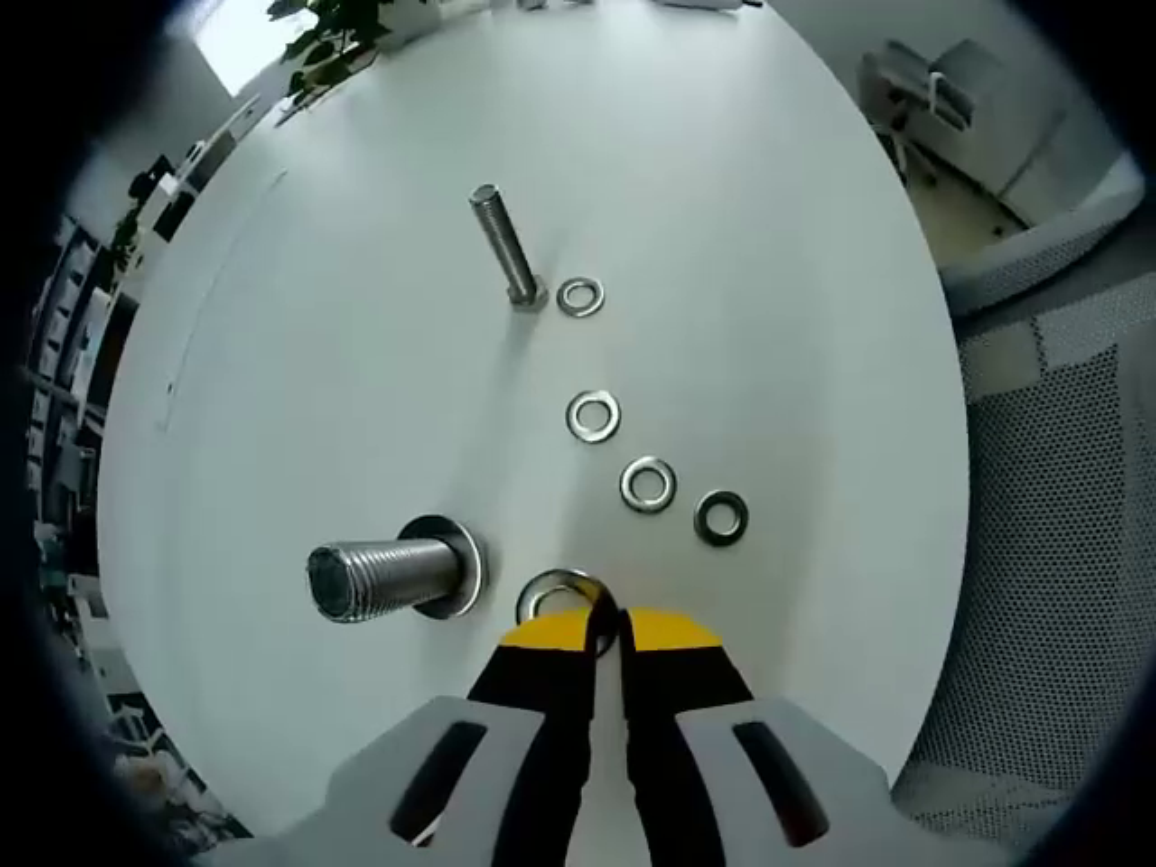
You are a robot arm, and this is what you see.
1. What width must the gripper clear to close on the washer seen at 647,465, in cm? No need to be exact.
2
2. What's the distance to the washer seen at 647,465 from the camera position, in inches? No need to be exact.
5
